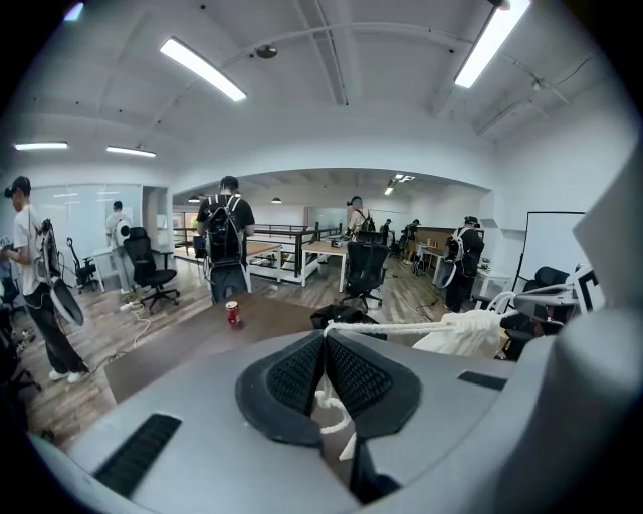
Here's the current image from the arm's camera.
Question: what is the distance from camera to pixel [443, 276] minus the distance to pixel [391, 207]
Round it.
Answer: -3.2 m

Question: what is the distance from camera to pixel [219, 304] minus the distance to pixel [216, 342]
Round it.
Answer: 0.2 m

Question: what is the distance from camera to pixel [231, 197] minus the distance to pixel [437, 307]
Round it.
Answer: -0.9 m

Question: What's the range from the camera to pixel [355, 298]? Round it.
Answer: 2.3 m

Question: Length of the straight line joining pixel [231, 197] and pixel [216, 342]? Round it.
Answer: 1.2 m

